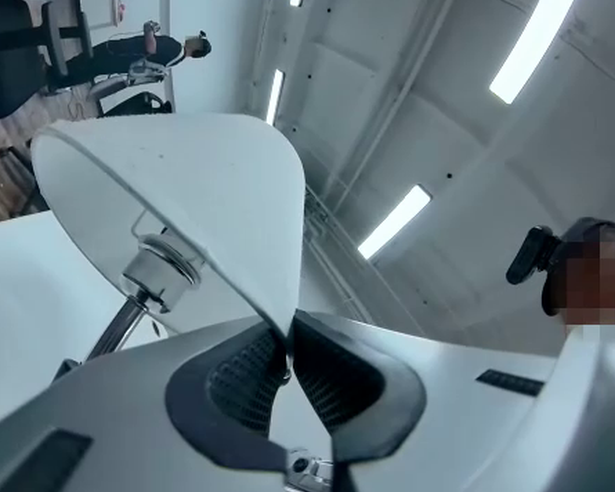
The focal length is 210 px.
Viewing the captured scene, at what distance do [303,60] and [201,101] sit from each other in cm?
214.1

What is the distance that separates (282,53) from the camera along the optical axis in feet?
8.863

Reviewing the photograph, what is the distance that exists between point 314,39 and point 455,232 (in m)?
3.418

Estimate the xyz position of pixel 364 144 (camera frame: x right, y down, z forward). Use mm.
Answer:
(832, -1417, 2714)

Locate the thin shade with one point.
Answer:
[185,185]

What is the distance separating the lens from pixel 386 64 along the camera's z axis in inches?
68.25

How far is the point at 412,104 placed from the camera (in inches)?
79.95

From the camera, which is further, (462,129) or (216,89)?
(216,89)

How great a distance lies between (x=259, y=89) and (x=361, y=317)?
4524mm

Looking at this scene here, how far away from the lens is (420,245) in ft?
9.653

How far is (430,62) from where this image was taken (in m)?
1.603

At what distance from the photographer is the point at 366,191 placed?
3179 millimetres

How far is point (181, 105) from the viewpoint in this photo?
295.4 centimetres

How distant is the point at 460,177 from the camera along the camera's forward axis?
208.8 centimetres

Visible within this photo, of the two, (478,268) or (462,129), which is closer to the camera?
(462,129)

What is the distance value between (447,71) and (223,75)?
3.653 meters

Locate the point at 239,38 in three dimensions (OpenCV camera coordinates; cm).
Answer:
(-112.6, -358.4, 242.9)

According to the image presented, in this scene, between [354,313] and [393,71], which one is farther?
[354,313]
